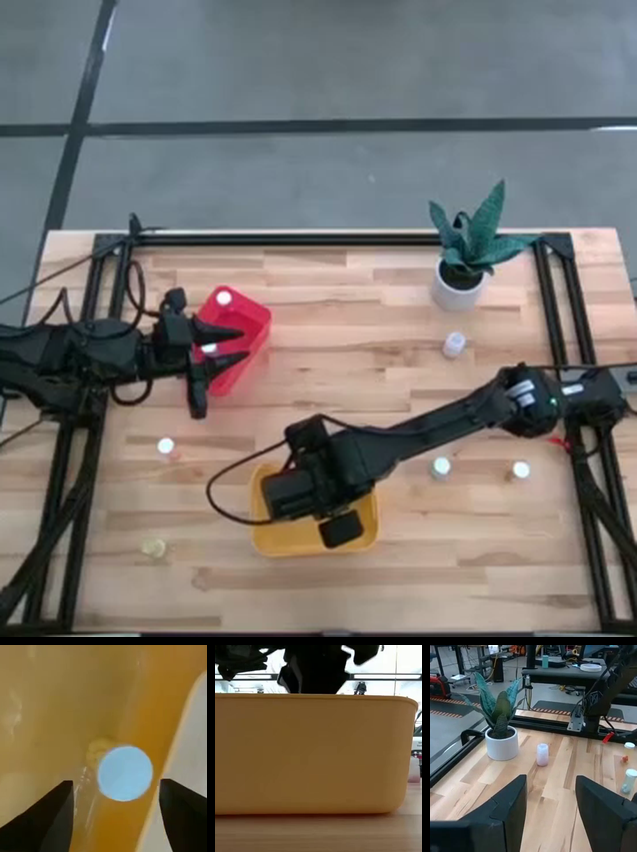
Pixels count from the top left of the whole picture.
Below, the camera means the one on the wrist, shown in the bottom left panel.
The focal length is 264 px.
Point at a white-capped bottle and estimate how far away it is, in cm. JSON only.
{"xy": [124, 773], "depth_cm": 12.1}
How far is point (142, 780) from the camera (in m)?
0.123
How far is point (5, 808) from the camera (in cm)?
17.4
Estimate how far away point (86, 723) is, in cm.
17.6
